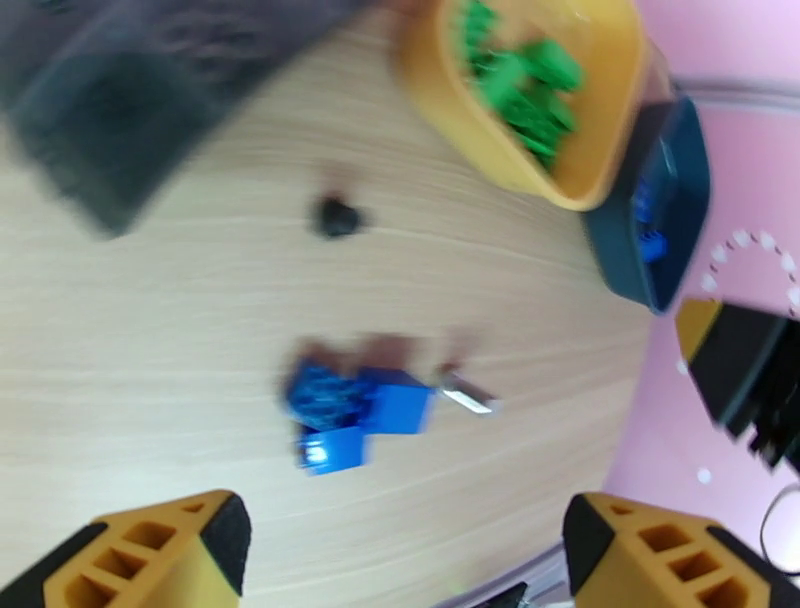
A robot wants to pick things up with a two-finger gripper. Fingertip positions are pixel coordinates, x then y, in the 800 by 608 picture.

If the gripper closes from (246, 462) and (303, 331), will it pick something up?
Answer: No

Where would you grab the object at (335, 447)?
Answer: [[323, 477], [385, 358]]

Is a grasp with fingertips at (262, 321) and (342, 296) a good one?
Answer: No

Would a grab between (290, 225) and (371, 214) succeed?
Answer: Yes

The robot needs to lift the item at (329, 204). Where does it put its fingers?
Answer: [[322, 275], [342, 165]]

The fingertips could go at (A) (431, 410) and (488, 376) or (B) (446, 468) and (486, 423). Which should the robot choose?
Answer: A

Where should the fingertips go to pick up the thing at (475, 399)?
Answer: [[460, 369], [461, 409]]

